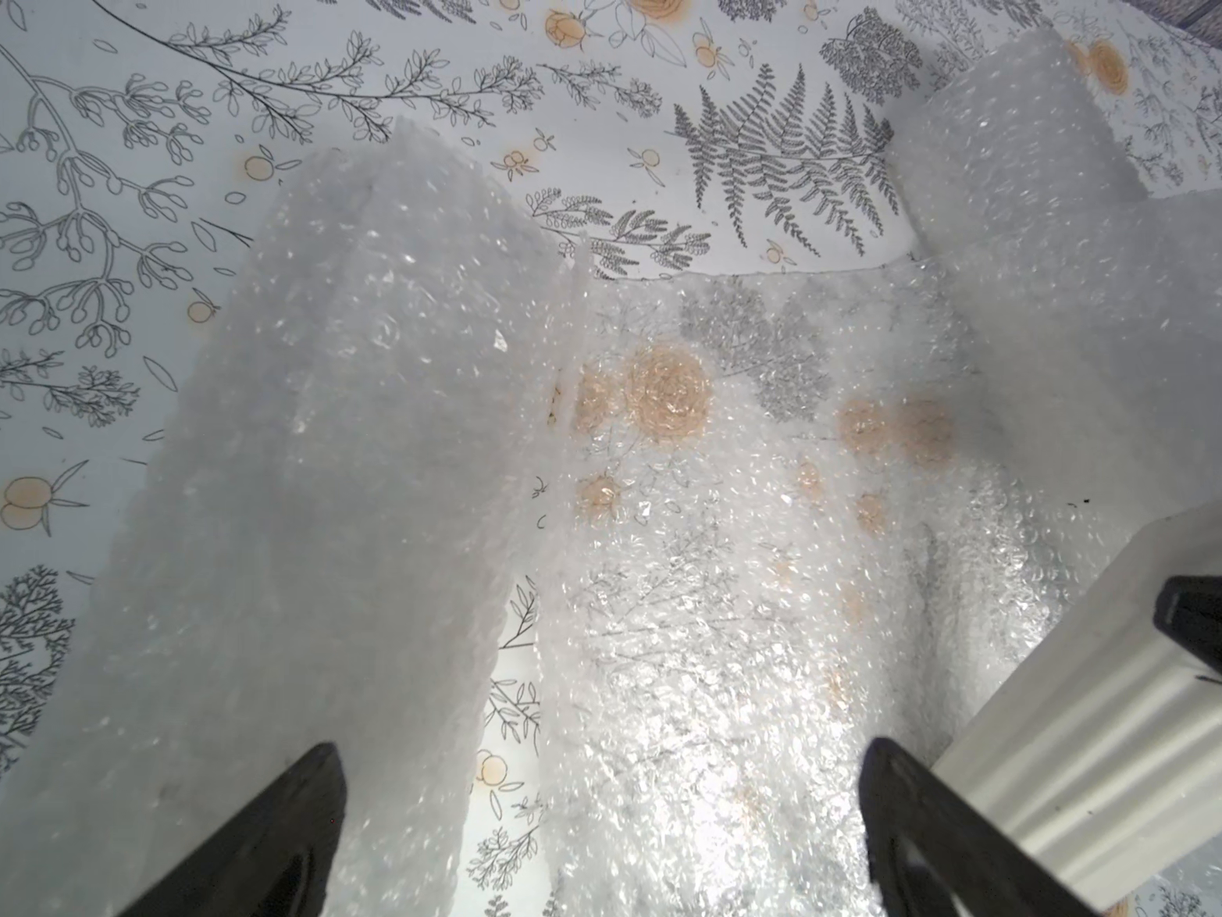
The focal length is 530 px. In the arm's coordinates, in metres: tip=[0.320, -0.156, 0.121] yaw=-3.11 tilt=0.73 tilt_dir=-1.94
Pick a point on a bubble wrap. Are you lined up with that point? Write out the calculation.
Bubble wrap: pixel (304, 583)
Where the gripper would land if lowered straight down: (501, 669)
Error right in the picture ≈ -0.055 m
Error up in the picture ≈ 0.030 m
Picture right, in the arm's axes = (cos(yaw), sin(yaw)) = (cos(-3.11), sin(-3.11)) = (-1.000, -0.032)
Picture up, in the arm's axes = (-sin(yaw), cos(yaw)) = (0.032, -1.000)
Move = error right × picture right + error up × picture up = -0.055 × (-1.000, -0.032) + 0.030 × (0.032, -1.000) = (0.056, -0.028) m
New position = tip + move = (0.320, -0.156) + (0.056, -0.028) = (0.376, -0.184) m
Length of the move = √(0.056² + (-0.028)²) = 0.063 m
Lined up (within 0.02 m)? 0.063 ≥ 0.02, so no
